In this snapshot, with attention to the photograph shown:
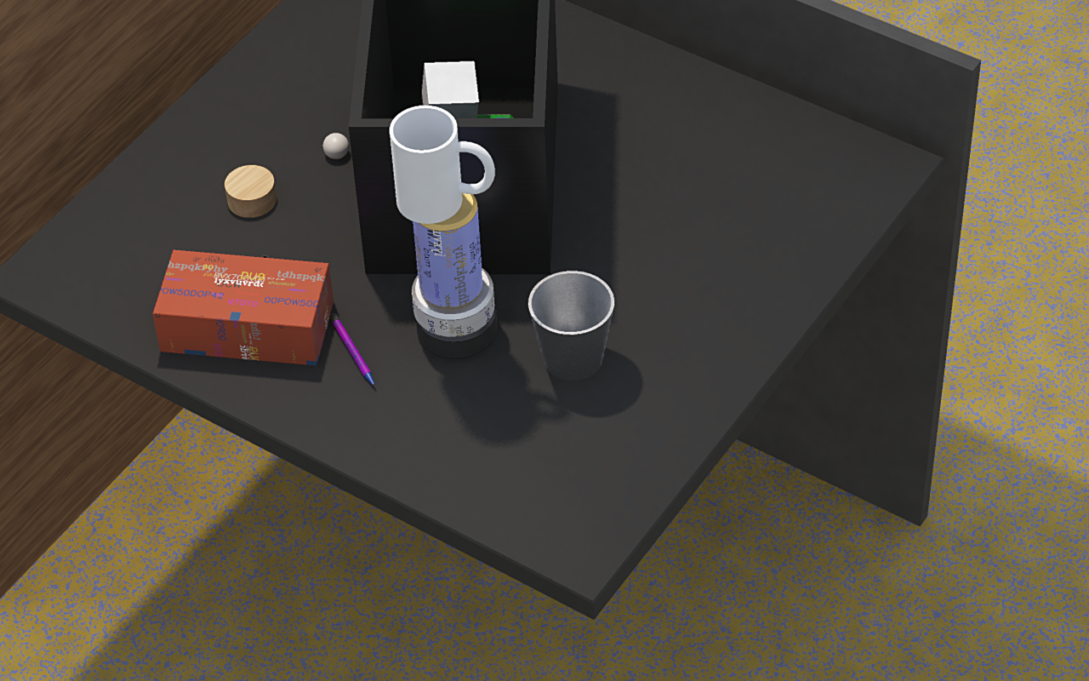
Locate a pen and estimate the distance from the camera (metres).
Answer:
[351,348], 2.914 metres

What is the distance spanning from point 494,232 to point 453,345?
5.37 inches

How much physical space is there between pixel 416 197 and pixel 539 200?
0.196 m

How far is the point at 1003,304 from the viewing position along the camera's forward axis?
152.12 inches

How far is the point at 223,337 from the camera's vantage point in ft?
9.506

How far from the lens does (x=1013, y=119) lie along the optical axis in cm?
410.8

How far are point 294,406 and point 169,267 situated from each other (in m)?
0.206

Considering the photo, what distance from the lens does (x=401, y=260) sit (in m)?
2.978

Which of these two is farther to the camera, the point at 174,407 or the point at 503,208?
the point at 174,407

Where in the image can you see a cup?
(572, 323)

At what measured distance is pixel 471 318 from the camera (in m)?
2.866

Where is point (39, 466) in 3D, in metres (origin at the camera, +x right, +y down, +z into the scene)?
(-0.642, 0.161, 3.529)

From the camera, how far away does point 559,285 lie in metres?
2.876

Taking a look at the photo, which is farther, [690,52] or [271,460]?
[271,460]

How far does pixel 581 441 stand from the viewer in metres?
2.832

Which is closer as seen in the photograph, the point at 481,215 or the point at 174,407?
the point at 481,215

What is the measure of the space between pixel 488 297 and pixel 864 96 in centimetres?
54.4

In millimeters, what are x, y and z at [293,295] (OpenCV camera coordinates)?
(-261, -47, 2895)

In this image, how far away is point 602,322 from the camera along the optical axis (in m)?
2.822
